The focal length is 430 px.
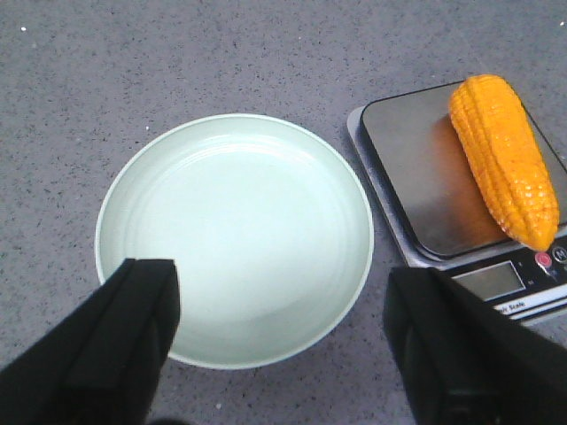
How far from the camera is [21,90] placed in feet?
1.31

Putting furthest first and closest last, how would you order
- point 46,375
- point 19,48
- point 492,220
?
point 19,48 → point 492,220 → point 46,375

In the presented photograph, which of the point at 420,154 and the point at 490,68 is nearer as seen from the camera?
the point at 420,154

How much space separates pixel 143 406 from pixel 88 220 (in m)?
0.29

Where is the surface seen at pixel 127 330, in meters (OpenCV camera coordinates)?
(-0.030, 0.026, 0.083)

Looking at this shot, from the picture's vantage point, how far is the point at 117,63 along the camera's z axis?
0.42 meters

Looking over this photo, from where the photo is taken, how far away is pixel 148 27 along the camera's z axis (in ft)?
1.45

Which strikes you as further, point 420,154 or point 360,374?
point 420,154

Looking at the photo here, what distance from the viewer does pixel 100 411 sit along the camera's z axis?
0.07 metres

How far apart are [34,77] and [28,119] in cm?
4.9

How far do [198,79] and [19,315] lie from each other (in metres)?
0.24

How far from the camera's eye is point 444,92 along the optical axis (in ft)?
1.22

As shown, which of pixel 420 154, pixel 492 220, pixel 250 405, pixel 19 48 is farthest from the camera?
pixel 19 48

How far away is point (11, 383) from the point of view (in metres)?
0.07

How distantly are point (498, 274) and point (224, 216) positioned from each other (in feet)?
0.68

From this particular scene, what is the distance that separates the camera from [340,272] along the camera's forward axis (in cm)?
31.9

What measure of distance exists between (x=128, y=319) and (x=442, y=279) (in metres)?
0.07

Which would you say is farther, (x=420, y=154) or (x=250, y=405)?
(x=420, y=154)

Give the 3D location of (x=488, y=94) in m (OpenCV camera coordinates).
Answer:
(0.152, -0.073, 0.325)

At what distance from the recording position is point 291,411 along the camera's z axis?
0.28 metres

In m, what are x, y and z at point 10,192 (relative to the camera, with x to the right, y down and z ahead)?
(-0.219, 0.000, 0.350)

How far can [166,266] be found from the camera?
0.10 meters

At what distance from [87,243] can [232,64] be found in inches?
8.30
